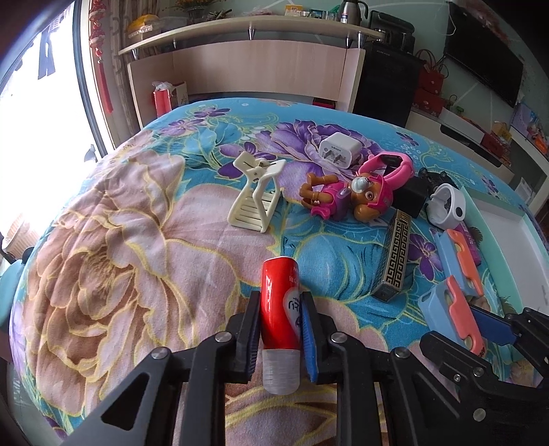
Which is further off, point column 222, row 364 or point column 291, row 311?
Point column 291, row 311 is more distant.
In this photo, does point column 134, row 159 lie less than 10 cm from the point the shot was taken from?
No.
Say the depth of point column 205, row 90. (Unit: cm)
Close to 117.5 cm.
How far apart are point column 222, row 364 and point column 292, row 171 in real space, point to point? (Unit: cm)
Close to 19.0 cm.
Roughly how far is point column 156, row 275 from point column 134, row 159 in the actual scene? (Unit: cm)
That's roughly 16.5 cm.
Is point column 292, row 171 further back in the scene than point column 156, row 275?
Yes.
